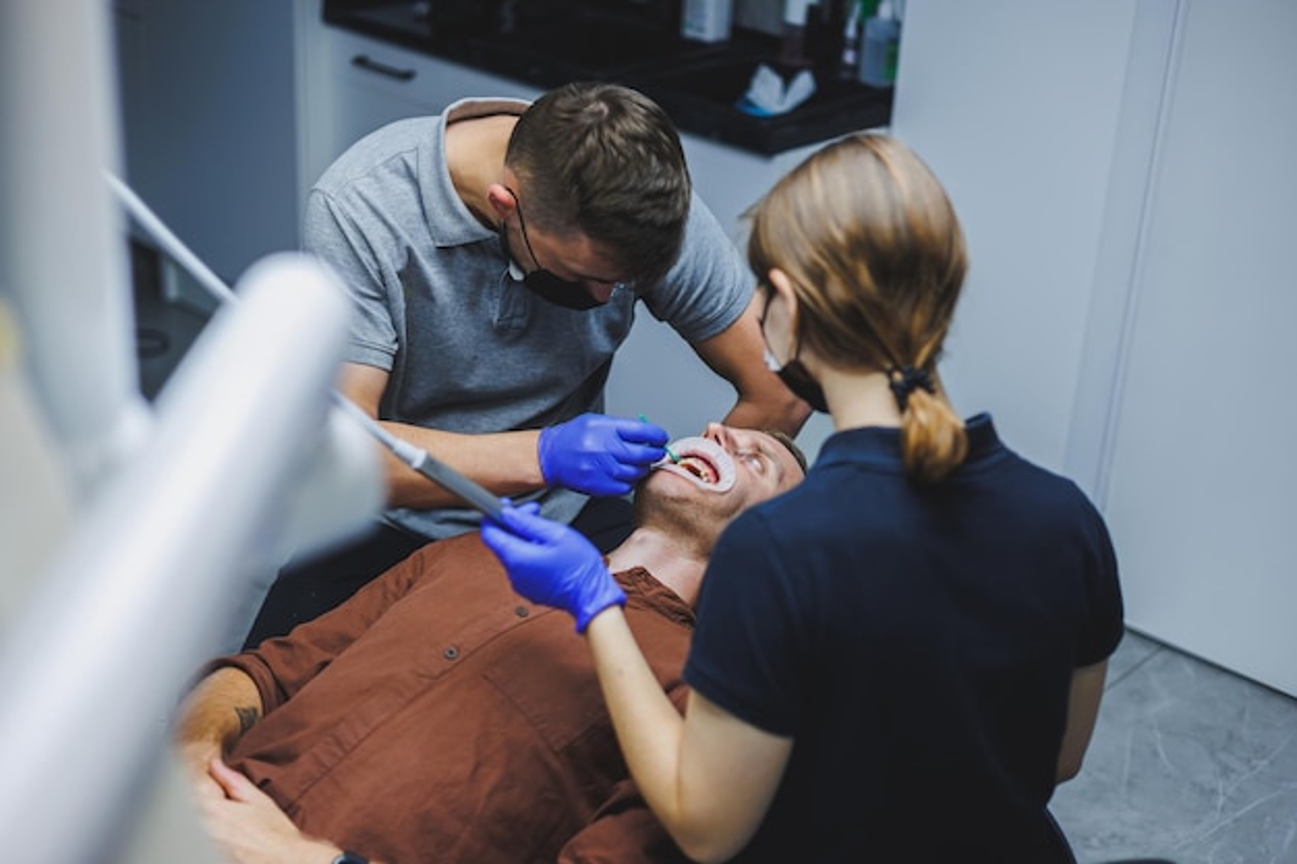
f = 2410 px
Width of the gray polo shirt at pixel (483, 303) please. Give it in centimeters. No need to be exact. Tell me briefly.
About 52 centimeters, judging by the image.

Compare the gray polo shirt at pixel (483, 303) with the blue latex glove at pixel (552, 564): which one is closer to the camera? Answer in a sentence.
That would be the blue latex glove.

